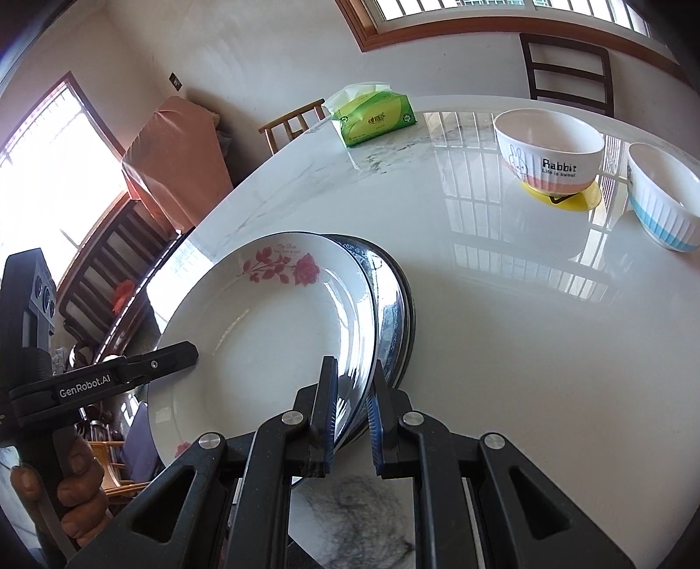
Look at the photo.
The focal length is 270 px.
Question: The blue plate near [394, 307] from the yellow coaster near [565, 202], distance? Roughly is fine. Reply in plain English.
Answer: roughly 0.20 m

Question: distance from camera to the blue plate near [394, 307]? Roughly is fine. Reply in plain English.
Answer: Roughly 0.16 m from the viewpoint.

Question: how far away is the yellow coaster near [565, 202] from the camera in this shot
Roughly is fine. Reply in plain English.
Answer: The camera is 0.18 m from the yellow coaster near [565, 202].

